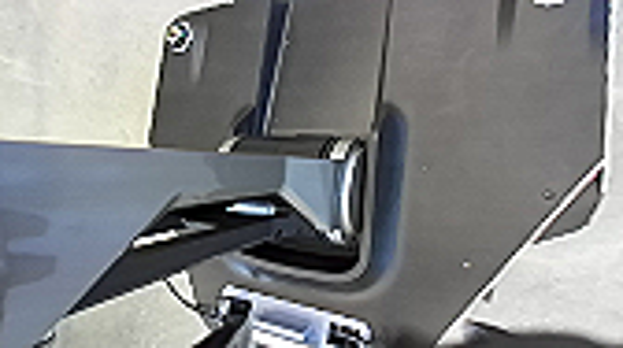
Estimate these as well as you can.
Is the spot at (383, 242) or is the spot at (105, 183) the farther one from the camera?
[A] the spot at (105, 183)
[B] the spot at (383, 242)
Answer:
B
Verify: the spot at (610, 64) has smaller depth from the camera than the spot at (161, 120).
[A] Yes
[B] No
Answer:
A
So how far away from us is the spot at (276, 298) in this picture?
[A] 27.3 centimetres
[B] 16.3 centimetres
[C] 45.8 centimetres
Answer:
C
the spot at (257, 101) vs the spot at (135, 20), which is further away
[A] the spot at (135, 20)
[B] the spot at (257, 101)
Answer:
A
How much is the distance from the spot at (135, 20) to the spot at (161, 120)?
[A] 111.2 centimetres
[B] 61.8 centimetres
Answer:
B
